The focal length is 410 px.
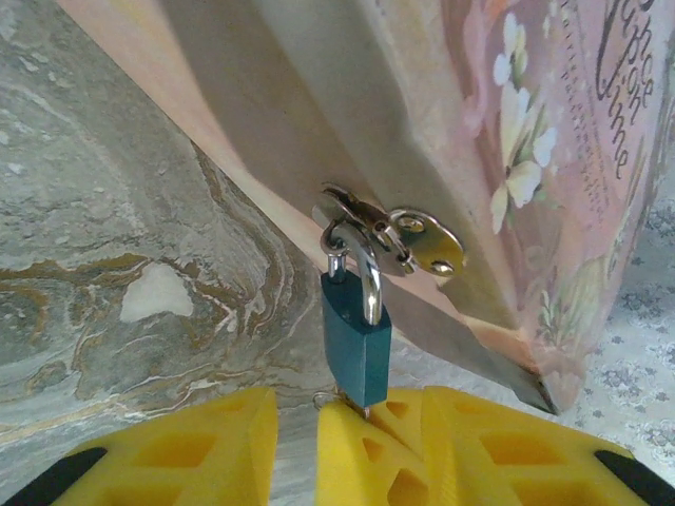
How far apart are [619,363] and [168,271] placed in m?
0.617

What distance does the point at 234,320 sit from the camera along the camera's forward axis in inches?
5.64

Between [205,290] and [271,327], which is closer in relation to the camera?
[205,290]

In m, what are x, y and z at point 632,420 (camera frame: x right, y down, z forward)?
(0.386, 0.217, 0.532)

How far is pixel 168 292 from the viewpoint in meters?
0.124

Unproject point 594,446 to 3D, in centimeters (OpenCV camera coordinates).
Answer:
(4.0, 3.0, 6.4)

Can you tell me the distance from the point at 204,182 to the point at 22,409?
75mm

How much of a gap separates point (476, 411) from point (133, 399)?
0.099 m

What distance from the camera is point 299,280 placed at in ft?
0.525

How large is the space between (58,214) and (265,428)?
7.2cm

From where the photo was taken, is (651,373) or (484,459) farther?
(651,373)

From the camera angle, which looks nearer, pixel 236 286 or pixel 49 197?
pixel 49 197

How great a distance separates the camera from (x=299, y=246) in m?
0.152

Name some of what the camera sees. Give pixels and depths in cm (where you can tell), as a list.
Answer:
- metal hasp (413, 238)
- small blue padlock (357, 338): 8.7 cm

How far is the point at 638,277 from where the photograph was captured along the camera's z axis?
0.531 metres

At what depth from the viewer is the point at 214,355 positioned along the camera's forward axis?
0.140 meters

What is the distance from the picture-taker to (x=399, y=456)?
89 millimetres

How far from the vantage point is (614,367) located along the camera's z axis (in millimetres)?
548
